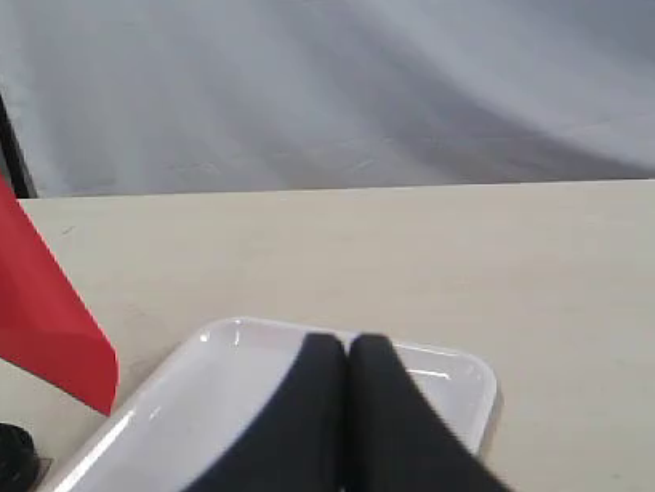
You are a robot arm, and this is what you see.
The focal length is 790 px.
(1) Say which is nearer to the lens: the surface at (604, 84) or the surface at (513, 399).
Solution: the surface at (513, 399)
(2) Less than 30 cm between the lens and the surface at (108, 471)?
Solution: no
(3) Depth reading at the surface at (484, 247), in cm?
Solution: about 60.9 cm
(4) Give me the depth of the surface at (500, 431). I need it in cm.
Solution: about 43.0 cm
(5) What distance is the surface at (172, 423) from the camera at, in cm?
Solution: about 45.7 cm
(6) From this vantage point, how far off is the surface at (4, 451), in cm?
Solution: about 43.6 cm
